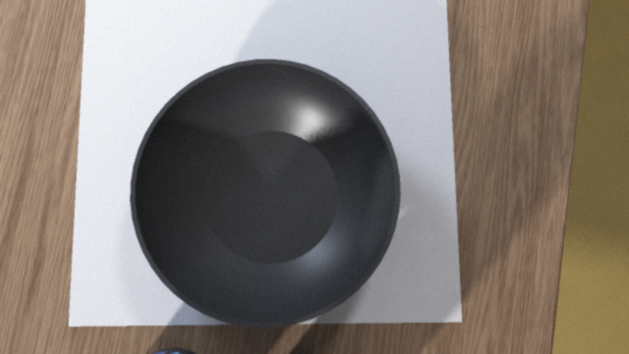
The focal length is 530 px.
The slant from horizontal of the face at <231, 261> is 34°.
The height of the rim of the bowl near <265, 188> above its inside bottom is 0.042 m.
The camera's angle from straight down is 8°.
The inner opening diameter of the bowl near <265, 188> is 0.154 m.
